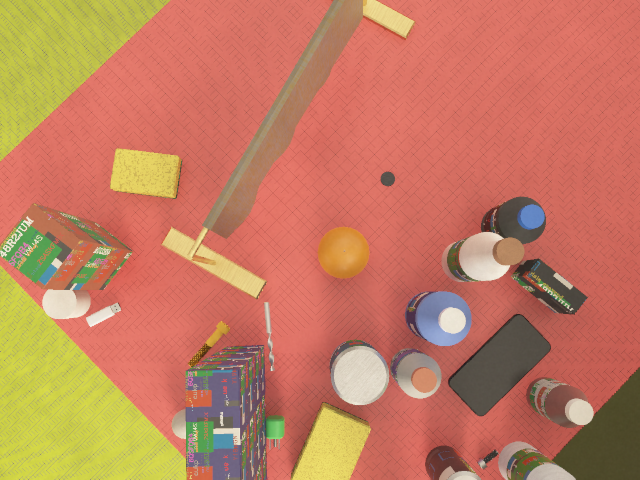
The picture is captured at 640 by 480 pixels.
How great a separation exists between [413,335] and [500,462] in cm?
21.1

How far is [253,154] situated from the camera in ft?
2.42

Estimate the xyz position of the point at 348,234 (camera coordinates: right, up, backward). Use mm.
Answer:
(39, 7, -847)

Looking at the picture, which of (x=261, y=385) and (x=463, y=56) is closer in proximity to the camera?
(x=261, y=385)

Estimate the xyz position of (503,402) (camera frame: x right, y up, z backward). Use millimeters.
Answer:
(262, -232, -888)

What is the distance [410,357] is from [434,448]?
0.17 metres

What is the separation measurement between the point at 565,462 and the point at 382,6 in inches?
37.40

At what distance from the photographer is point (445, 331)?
75.2 cm

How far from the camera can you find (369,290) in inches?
35.47

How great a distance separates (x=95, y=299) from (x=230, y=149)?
29.2 cm

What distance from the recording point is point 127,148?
0.92 m

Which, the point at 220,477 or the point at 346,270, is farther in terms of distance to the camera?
the point at 346,270

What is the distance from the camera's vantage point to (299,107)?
0.81 metres

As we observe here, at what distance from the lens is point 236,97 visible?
3.033 feet

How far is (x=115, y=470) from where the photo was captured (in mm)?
1664

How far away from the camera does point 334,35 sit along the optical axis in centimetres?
79.0

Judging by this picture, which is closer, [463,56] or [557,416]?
[557,416]

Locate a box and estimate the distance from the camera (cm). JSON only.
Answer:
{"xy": [549, 287], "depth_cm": 83.2}

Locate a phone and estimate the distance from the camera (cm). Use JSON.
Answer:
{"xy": [499, 364], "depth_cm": 88.4}
